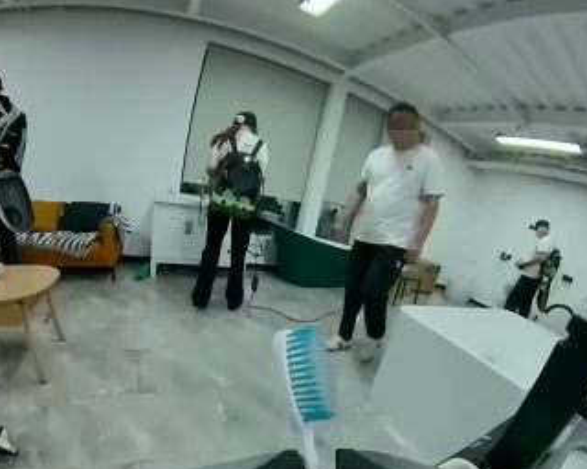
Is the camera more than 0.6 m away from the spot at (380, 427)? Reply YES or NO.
YES
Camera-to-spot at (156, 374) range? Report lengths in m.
About 1.22 m
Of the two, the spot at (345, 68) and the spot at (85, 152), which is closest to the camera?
The spot at (85, 152)
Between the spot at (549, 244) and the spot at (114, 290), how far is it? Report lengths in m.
About 4.71 m
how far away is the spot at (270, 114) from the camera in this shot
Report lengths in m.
About 3.45 m
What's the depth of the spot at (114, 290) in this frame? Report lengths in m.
About 2.12 m
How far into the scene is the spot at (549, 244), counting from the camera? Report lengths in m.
About 2.72 m
